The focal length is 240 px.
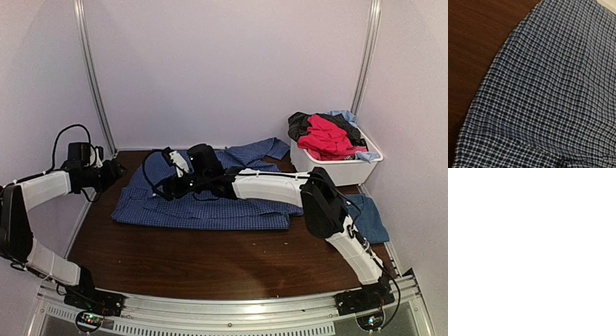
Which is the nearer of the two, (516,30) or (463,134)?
(463,134)

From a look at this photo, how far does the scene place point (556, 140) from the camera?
0.257 meters

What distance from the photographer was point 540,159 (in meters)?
0.231

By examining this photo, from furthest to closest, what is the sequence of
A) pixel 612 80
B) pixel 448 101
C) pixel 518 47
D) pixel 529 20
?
1. pixel 612 80
2. pixel 529 20
3. pixel 518 47
4. pixel 448 101

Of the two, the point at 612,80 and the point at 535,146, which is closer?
the point at 535,146

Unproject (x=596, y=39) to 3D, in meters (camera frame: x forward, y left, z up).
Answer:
(0.349, -0.097, 0.069)

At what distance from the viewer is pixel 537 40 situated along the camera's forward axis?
0.295 meters

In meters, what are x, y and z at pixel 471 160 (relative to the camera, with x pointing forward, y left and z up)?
(0.196, 0.054, -0.065)

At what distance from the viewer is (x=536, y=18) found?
12.21 inches

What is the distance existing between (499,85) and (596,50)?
0.165 metres

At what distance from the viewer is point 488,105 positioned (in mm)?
240

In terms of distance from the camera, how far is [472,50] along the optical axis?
10.19 inches

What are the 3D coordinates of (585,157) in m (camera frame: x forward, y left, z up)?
(0.257, -0.060, -0.084)

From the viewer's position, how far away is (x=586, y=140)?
273 millimetres

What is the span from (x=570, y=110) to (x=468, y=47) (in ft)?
0.454

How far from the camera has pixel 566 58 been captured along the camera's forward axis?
1.010 ft

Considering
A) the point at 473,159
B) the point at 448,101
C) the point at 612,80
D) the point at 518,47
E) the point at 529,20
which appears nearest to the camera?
the point at 473,159

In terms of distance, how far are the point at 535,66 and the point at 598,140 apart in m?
0.119

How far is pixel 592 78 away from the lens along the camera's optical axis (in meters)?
0.311

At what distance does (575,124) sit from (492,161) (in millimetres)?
111

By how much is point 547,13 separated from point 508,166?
8.33 inches

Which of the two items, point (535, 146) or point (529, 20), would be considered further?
point (529, 20)

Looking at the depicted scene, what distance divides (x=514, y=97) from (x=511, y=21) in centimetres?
10.2
